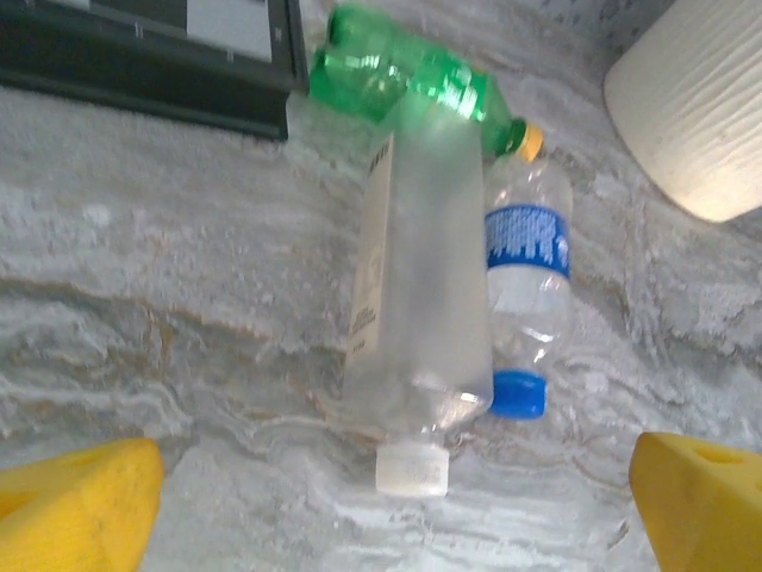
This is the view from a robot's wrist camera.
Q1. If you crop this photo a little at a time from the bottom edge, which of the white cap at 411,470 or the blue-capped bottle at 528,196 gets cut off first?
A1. the white cap

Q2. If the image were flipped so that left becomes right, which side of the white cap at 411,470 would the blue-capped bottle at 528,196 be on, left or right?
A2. left

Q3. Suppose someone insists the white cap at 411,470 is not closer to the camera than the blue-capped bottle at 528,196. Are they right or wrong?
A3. wrong

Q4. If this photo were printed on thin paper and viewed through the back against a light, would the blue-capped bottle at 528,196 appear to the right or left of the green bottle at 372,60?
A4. left

